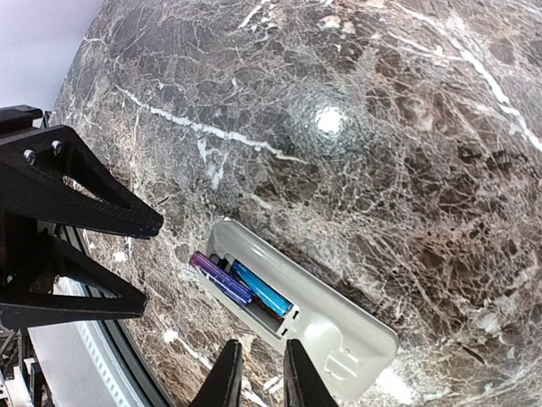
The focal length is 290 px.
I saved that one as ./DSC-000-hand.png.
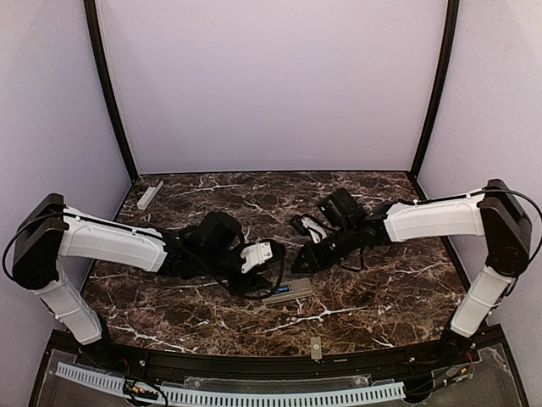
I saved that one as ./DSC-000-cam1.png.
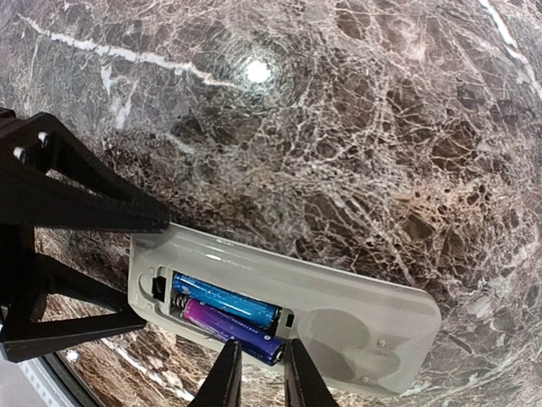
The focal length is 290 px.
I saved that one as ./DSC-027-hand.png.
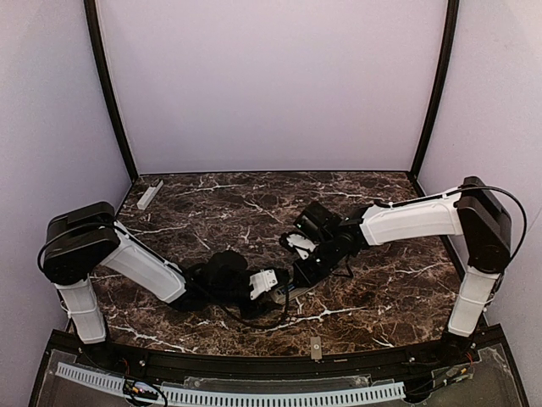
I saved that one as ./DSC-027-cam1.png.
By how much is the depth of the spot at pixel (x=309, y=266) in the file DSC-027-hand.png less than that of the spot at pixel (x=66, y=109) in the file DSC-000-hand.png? 0.310 m
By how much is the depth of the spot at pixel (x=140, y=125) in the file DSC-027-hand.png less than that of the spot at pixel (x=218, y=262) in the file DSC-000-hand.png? 0.040 m
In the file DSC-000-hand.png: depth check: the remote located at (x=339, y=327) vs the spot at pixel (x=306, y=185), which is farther the spot at pixel (x=306, y=185)
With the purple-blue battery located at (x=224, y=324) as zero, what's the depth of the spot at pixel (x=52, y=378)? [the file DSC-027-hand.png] 0.087 m
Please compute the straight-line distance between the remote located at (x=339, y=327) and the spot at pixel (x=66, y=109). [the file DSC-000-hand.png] 0.528 m
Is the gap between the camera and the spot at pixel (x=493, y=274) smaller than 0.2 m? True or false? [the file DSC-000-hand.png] true
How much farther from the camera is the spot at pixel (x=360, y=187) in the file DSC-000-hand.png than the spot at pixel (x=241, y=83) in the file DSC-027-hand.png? 0.036 m
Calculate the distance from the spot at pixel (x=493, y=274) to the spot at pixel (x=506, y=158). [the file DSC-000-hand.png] 0.059 m
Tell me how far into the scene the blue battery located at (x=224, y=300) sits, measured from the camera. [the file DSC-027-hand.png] 0.104 m
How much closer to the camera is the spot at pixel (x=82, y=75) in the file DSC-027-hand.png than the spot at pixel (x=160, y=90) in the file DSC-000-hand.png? 0.110 m
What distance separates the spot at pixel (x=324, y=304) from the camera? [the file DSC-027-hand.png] 0.094 m
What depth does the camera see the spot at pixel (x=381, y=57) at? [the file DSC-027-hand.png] 0.098 m
